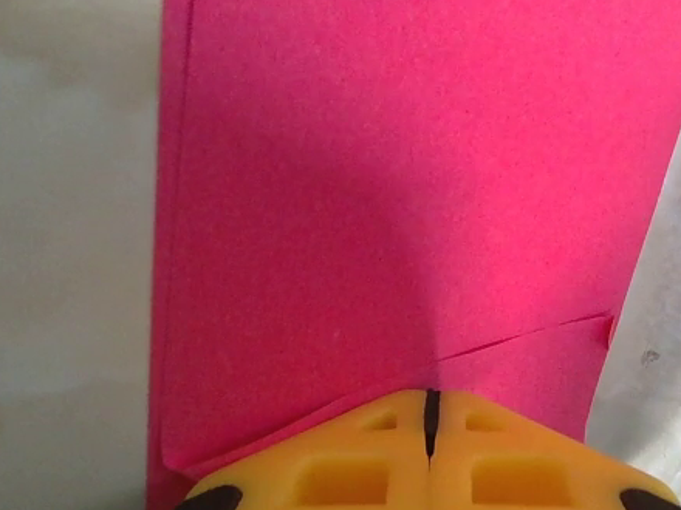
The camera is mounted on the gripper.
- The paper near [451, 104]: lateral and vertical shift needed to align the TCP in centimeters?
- Right by 0.3cm and up by 4.9cm
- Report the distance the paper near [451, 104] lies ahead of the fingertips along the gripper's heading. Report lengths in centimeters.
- 0.7cm
